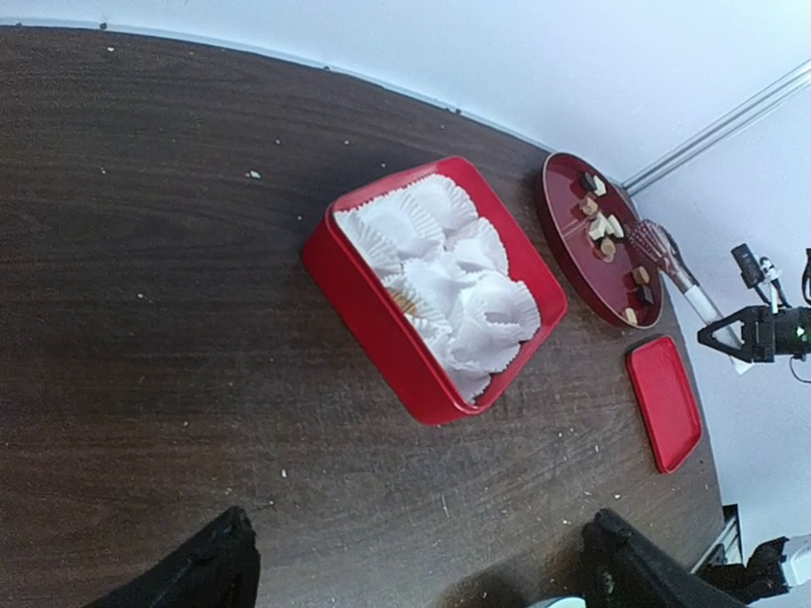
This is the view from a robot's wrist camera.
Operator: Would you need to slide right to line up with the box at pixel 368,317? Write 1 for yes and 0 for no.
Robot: 0
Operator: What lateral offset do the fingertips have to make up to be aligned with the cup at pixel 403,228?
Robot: 1.5 cm left
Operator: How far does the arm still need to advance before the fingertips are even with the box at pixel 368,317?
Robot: 21.2 cm
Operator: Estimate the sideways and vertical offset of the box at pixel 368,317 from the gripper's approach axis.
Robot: 3.8 cm left and 3.8 cm down
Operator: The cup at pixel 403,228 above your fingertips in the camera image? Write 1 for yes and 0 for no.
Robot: 1
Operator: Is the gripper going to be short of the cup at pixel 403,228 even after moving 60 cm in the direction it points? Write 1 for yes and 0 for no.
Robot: 0
